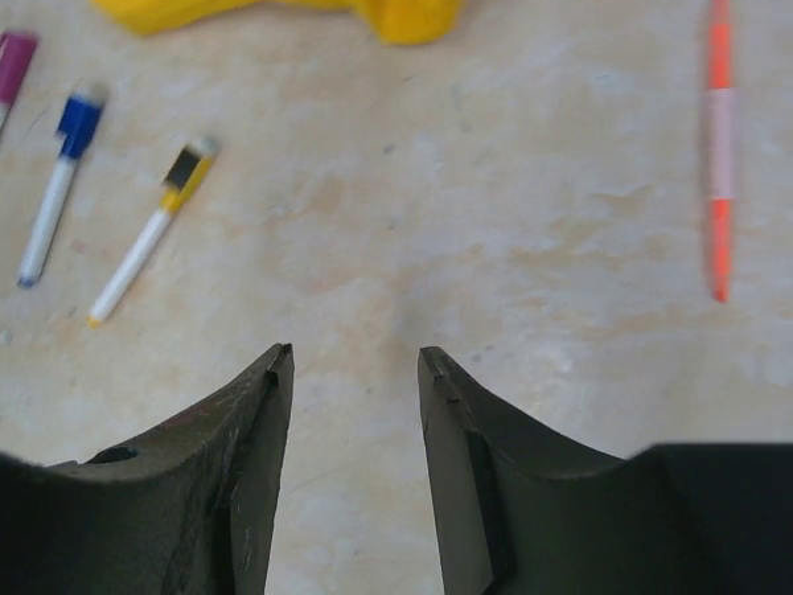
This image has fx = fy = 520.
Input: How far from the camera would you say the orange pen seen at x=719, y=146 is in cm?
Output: 22.9 cm
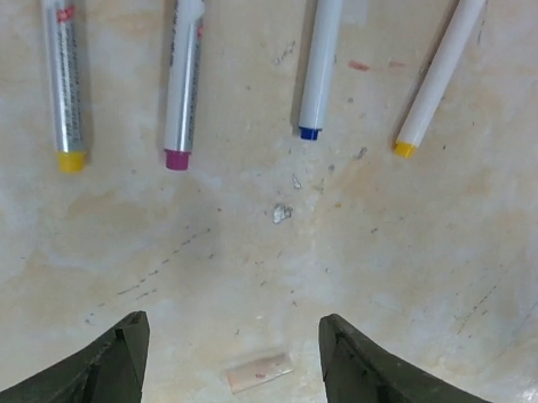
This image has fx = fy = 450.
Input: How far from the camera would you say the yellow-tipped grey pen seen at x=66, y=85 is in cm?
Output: 15.1 cm
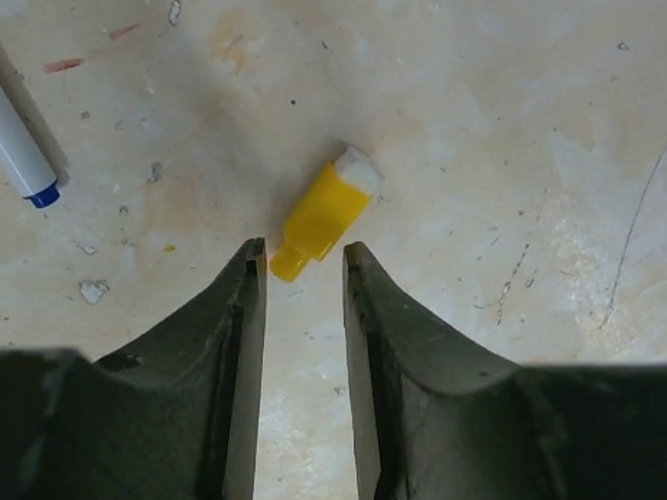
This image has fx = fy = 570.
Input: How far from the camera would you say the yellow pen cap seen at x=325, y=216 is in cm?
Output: 15.2 cm
